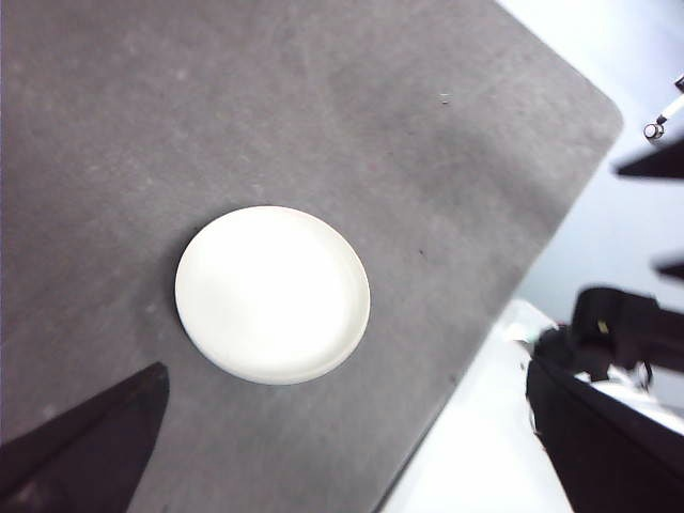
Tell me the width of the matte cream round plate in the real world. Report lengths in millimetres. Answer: About 204 mm.
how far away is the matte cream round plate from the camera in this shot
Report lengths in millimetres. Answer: About 528 mm.
